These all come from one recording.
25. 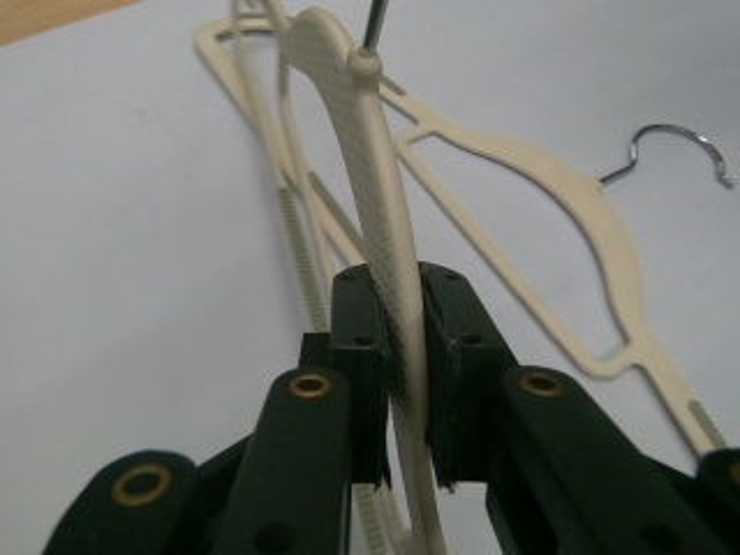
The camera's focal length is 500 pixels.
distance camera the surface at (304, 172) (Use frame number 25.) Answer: 251 millimeters
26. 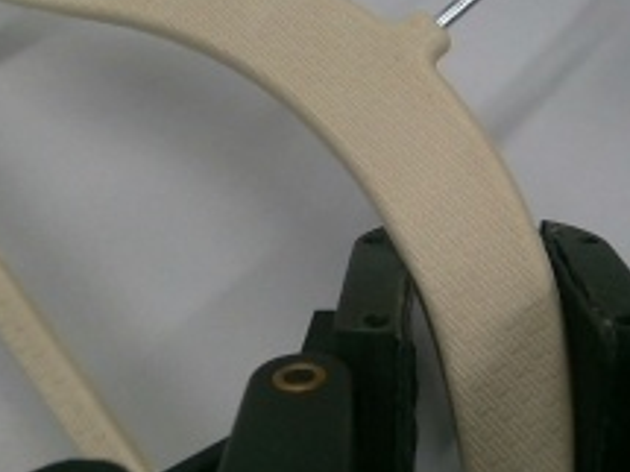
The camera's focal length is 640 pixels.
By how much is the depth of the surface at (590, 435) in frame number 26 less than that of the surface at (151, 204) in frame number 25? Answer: 164 millimeters
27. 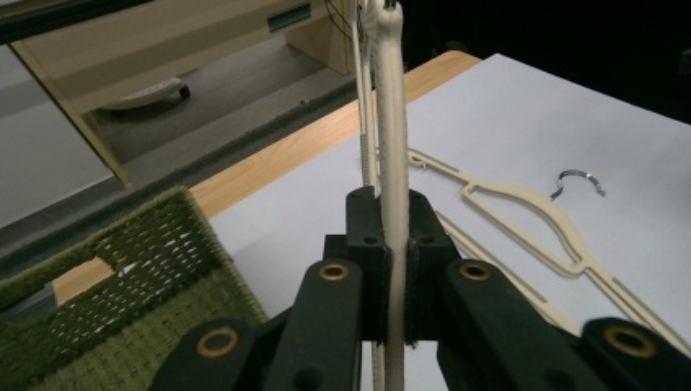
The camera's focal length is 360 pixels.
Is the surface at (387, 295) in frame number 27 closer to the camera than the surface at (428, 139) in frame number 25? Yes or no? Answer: yes
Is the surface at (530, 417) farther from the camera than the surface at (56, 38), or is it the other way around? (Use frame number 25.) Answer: the surface at (56, 38)
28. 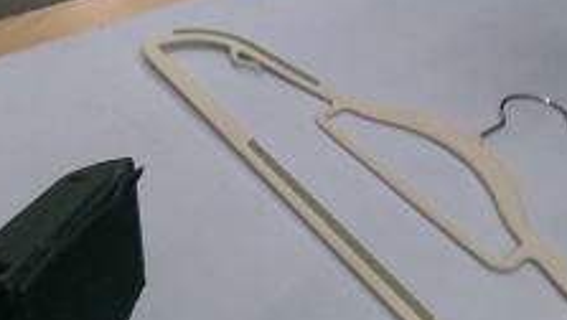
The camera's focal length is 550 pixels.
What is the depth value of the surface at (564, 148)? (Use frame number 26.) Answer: 125 millimeters
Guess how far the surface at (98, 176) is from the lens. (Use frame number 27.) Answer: 1330 millimeters
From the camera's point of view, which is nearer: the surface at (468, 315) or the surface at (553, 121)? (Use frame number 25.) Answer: the surface at (468, 315)
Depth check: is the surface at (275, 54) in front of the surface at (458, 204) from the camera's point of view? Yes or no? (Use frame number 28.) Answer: no
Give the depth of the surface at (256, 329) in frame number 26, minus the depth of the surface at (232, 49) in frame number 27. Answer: -1301 millimeters
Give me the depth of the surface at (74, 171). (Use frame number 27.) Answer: 1265 millimeters
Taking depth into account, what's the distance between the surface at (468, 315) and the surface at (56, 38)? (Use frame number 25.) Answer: 330 millimeters
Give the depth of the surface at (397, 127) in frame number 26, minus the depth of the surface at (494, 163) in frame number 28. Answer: -246 millimeters
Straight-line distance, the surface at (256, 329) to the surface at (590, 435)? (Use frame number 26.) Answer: 59 millimeters
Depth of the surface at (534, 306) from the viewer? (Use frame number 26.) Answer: 77 millimeters
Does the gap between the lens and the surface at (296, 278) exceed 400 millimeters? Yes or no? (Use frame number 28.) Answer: no
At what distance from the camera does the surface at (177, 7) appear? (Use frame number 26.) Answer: 90 millimeters
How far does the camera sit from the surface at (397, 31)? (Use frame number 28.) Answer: 445 millimeters
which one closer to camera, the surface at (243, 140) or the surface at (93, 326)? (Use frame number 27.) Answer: the surface at (93, 326)
